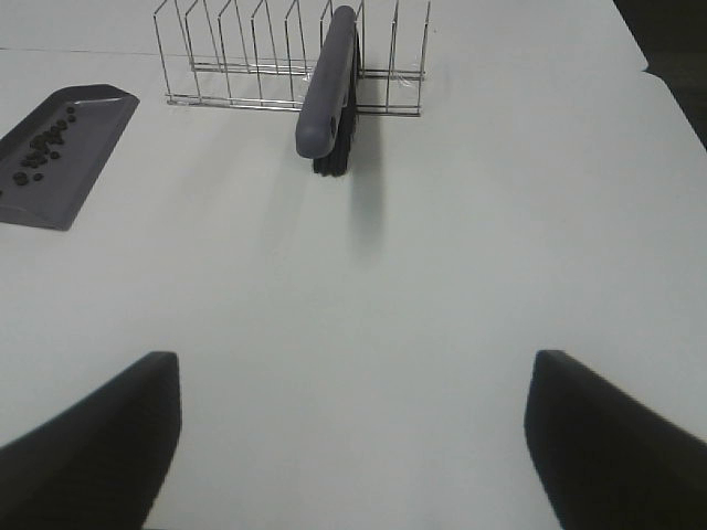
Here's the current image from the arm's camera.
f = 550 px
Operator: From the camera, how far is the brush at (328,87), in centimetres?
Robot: 45
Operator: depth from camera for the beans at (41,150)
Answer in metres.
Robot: 0.58
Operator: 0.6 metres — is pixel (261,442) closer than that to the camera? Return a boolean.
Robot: True
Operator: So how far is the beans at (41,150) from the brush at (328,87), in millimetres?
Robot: 332
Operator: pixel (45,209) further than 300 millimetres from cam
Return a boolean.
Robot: True
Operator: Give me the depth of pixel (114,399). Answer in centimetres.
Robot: 9
